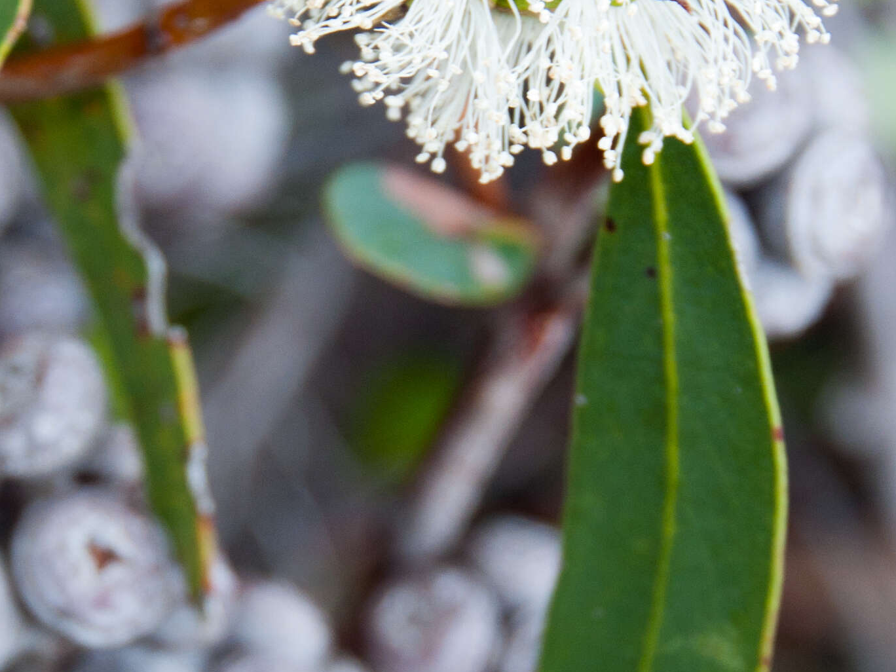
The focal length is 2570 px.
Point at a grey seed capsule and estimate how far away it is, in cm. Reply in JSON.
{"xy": [93, 568], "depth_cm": 19.4}
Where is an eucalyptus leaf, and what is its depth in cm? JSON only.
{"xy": [621, 618], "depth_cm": 18.7}
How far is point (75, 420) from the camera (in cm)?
19.7
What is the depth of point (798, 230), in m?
0.195
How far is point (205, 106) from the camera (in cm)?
24.0
